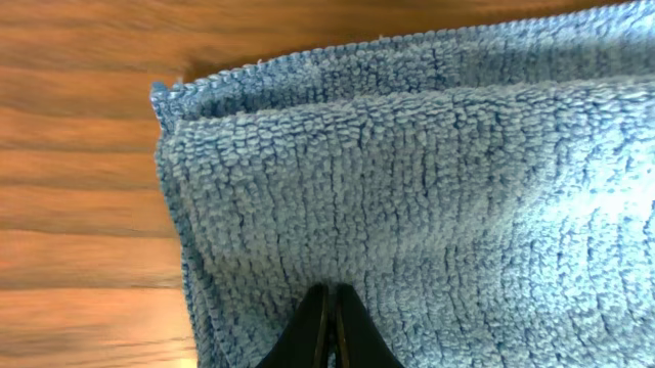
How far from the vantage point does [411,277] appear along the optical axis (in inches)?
3.61

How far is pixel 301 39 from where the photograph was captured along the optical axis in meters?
0.090

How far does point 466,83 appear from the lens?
9.2 cm

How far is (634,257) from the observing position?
0.307 ft

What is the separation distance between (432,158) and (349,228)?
28 millimetres

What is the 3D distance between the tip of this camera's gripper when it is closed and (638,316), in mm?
91

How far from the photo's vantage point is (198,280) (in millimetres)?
89

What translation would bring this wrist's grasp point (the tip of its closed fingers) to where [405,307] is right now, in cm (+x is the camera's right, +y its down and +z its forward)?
(2.2, 0.0, -0.3)

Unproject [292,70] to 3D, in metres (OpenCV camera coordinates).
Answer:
(-0.010, -0.030, 0.088)

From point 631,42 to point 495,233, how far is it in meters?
0.068

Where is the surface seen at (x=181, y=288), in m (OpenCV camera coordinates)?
(-0.042, 0.030, 0.094)

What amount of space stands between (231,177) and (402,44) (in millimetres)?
57

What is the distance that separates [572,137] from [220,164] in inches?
3.51

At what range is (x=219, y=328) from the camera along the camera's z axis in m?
0.091

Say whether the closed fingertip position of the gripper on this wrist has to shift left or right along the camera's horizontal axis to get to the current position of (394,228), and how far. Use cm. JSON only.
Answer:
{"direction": "right", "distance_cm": 1.8}

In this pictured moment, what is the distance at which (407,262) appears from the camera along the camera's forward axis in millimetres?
91

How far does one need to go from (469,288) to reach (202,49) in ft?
0.322

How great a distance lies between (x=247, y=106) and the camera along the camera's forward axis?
89mm

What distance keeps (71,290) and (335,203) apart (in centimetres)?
7.8

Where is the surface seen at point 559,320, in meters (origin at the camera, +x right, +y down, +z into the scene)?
(0.065, 0.039, 0.094)

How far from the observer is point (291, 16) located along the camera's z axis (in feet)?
0.295
